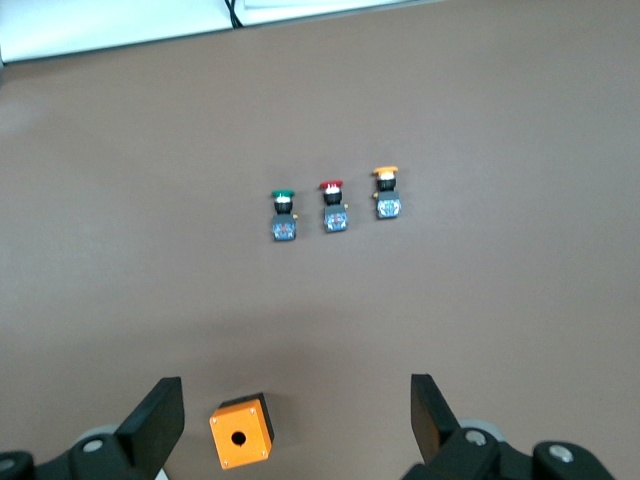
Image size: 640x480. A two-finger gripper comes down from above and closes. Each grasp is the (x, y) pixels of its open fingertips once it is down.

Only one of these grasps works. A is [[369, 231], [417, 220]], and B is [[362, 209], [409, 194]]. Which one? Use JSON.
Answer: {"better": "B", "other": "misses"}

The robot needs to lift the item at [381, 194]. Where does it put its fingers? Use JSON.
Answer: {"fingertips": [[368, 195], [402, 191]]}

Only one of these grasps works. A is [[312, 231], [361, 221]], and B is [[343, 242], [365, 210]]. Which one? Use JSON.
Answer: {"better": "A", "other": "slips"}

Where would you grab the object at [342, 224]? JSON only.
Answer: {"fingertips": [[318, 208], [350, 204]]}

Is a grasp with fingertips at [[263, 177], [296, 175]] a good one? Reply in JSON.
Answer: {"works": false, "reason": "misses"}

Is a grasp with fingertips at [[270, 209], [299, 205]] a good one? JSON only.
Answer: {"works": true}

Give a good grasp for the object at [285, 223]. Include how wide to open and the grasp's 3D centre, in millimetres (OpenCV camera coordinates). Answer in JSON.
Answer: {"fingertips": [[268, 215], [301, 215]], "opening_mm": 54, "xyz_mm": [-60, -42, 623]}

